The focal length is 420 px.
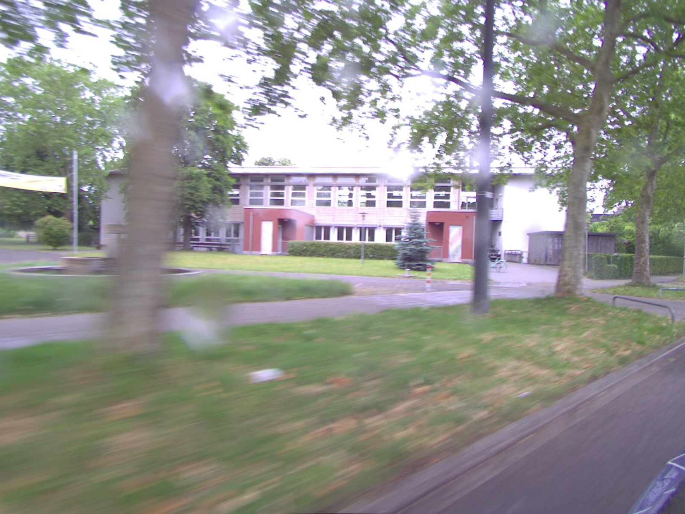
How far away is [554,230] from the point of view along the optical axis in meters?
32.1

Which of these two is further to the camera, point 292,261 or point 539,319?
point 292,261

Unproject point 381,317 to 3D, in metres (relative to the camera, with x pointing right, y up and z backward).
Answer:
(0.75, -1.12, -8.21)

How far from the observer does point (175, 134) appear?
12.8 feet

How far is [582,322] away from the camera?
8423mm

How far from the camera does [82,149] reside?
40.2m

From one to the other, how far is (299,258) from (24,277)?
21.1m

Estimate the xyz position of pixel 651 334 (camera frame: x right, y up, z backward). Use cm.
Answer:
(565, -136, -782)

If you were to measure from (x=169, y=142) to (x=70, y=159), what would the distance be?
155ft

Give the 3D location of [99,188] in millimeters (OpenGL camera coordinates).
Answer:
(-24191, 6559, -42015)

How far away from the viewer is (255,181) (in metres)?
44.3

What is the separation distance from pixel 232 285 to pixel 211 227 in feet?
108

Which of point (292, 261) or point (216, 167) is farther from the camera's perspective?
point (216, 167)

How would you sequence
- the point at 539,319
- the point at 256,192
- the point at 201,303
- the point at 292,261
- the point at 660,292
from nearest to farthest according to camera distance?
the point at 539,319 → the point at 201,303 → the point at 660,292 → the point at 292,261 → the point at 256,192

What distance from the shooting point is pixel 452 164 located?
20.3 m

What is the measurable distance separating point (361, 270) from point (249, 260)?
327 inches

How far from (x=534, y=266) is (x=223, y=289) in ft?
85.0

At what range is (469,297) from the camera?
1093 cm

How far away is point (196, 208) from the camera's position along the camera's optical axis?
34296mm

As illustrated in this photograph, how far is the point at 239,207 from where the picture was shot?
44.7 metres

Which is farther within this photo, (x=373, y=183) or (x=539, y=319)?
(x=373, y=183)

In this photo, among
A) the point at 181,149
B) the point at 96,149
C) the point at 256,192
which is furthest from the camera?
the point at 256,192

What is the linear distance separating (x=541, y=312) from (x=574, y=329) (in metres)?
1.80
